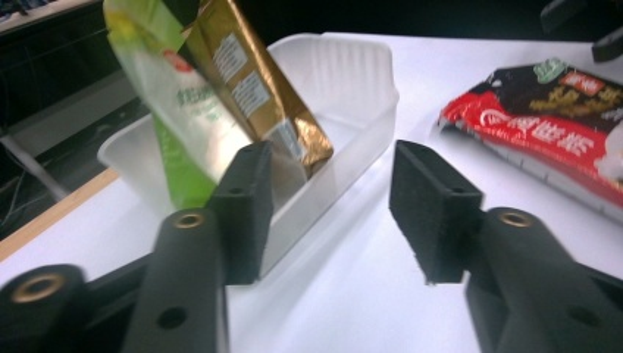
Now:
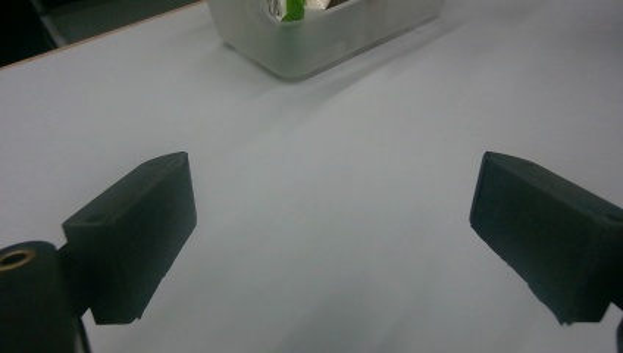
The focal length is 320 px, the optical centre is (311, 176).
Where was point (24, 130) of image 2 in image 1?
out of view
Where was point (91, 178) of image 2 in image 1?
out of view
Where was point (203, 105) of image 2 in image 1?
hidden
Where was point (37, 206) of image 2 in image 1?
out of view
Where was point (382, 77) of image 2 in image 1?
[345, 255]
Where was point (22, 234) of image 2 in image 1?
out of view
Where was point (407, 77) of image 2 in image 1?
[372, 251]
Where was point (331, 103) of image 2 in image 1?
[294, 314]
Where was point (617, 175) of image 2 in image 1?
out of view
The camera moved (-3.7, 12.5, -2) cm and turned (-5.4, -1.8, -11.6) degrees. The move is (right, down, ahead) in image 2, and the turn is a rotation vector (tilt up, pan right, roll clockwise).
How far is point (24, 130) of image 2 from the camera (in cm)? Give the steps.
In image 1: out of view, so can't triangulate
Depth: about 24.0 cm
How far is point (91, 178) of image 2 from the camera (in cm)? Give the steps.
In image 1: out of view, so can't triangulate
Depth: about 20.1 cm
